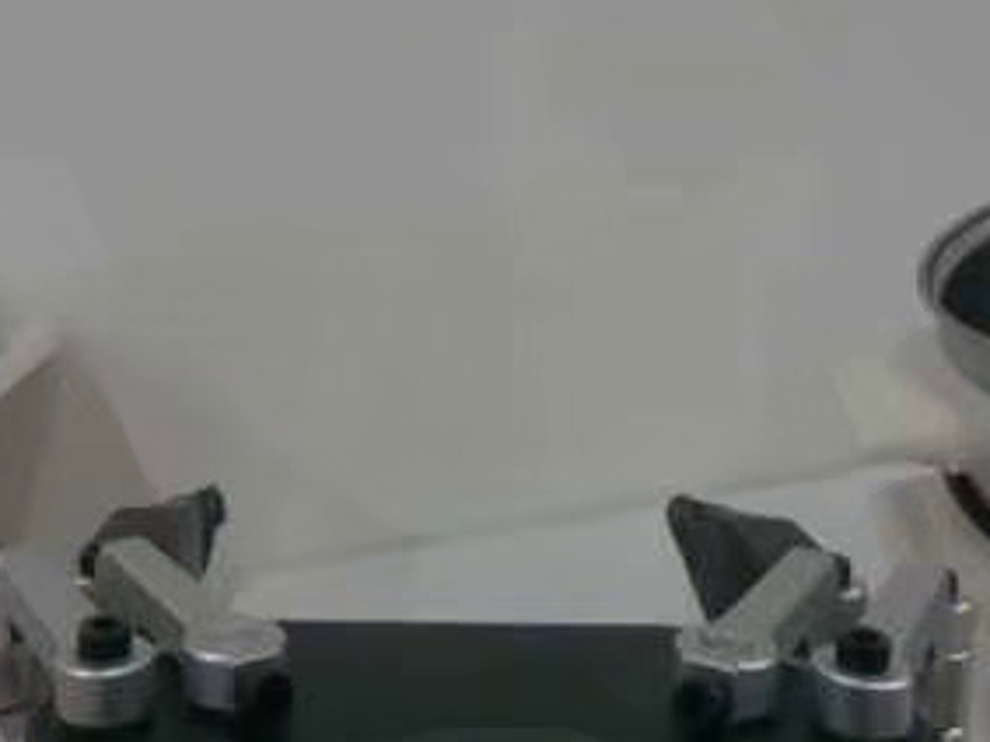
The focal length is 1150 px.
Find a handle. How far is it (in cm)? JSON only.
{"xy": [918, 414], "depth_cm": 36.6}
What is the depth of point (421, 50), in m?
0.715
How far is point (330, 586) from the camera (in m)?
0.756
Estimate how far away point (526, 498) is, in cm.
77.3
